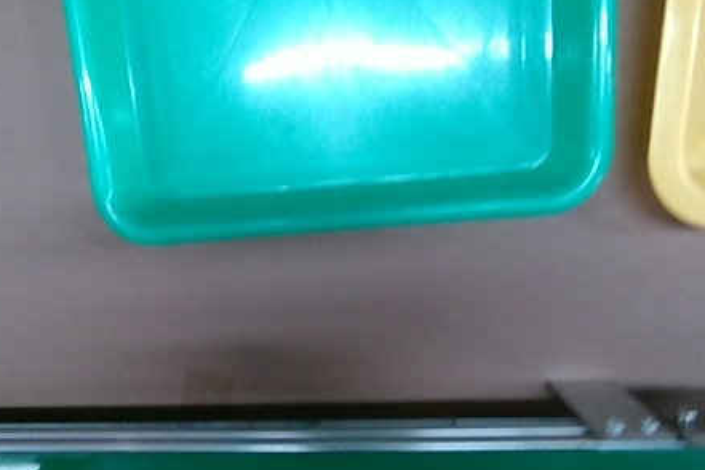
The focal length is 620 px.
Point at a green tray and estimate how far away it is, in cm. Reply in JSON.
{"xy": [310, 67], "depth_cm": 31.1}
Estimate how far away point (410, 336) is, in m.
0.34
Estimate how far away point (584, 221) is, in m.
0.31
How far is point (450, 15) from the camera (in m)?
0.30
